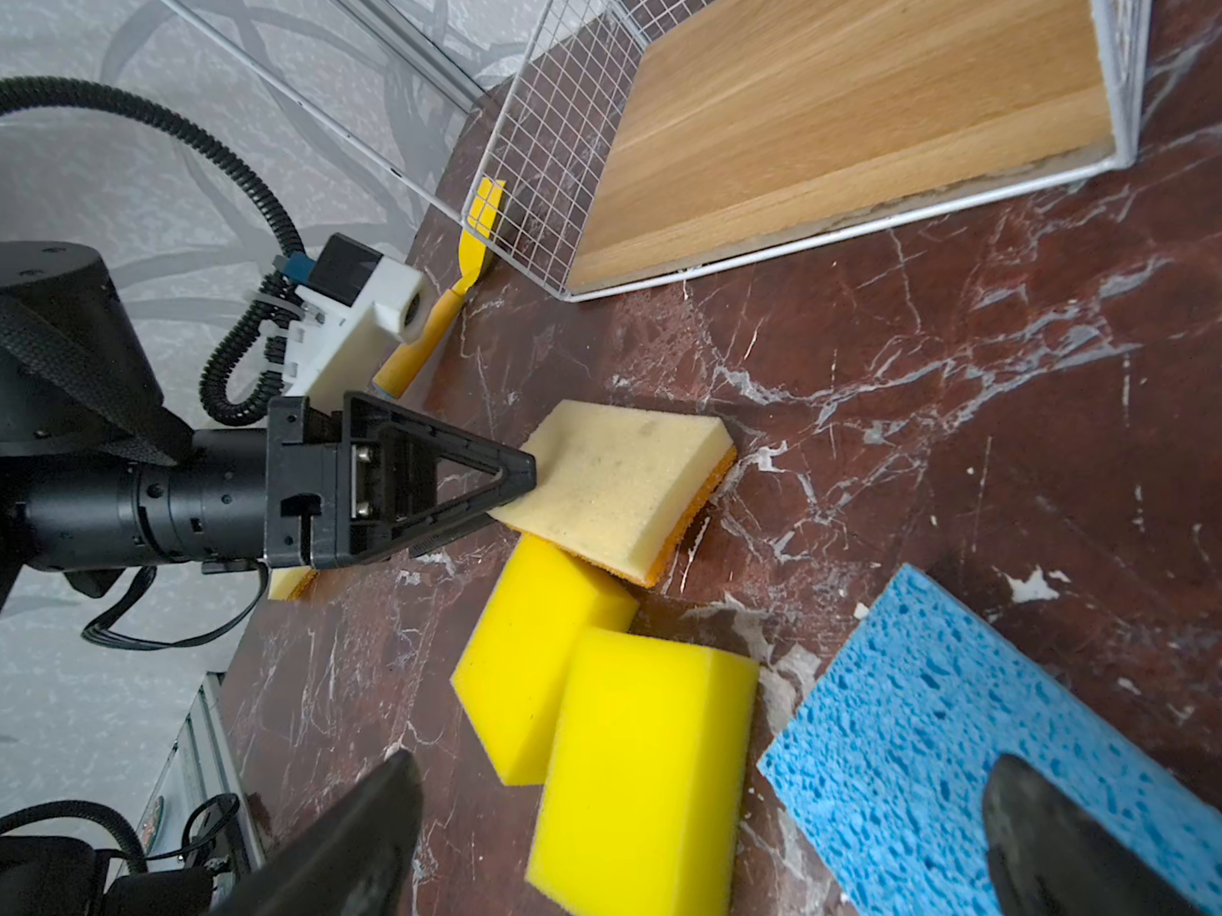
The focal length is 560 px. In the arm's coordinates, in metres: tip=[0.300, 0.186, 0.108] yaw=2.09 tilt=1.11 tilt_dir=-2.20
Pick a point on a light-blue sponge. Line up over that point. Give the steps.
Light-blue sponge: pixel (930, 700)
Where the gripper would land: (889, 775)
Offset right in the picture ~ 0.014 m
Offset up in the picture ~ 0.017 m
Picture right, in the arm's axes = (cos(yaw), sin(yaw)) = (cos(2.09), sin(2.09)) = (-0.496, 0.868)
Picture up, in the arm's axes = (-sin(yaw), cos(yaw)) = (-0.868, -0.496)
Move = offset right * picture right + offset up * picture up = 0.014 * (-0.496, 0.868) + 0.017 * (-0.868, -0.496) = (-0.022, 0.004) m
Target = tip + move = (0.300, 0.186) + (-0.022, 0.004) = (0.278, 0.190) m
Length of the move = sqrt((-0.022)**2 + 0.004**2) = 0.022 m
Lined up before the move (within 0.02 m)? 0.022 >= 0.02, so no
